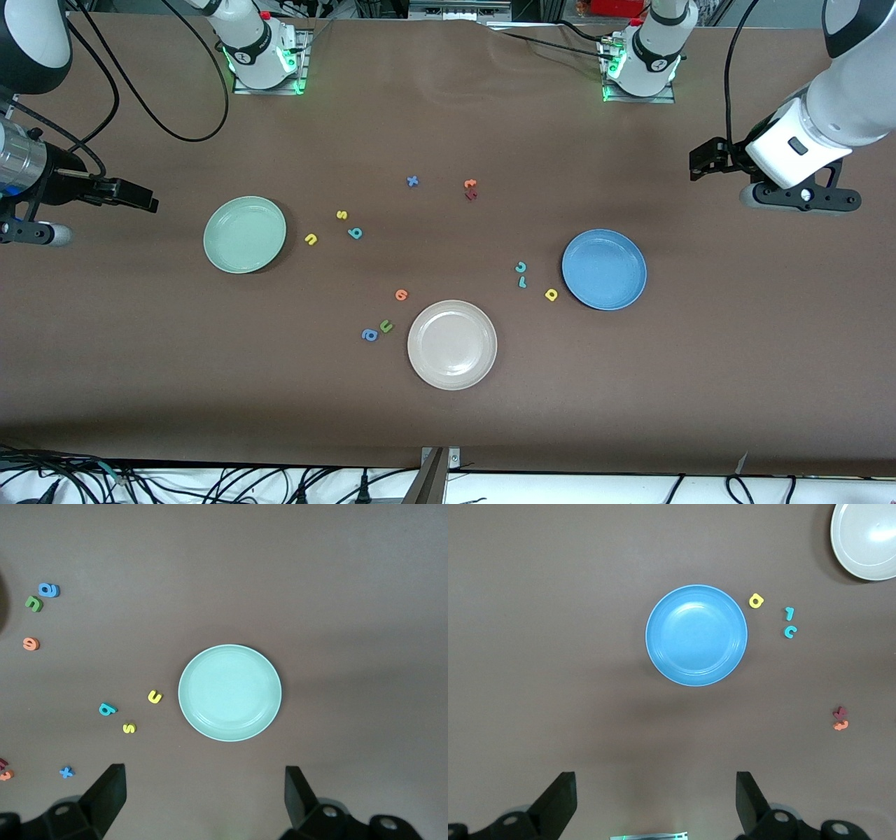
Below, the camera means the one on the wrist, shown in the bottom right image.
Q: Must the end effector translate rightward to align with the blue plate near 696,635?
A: Yes
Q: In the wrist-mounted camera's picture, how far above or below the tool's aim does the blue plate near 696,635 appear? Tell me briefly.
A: It's 4.2 inches up.
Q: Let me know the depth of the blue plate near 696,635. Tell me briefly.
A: 21.4 inches.
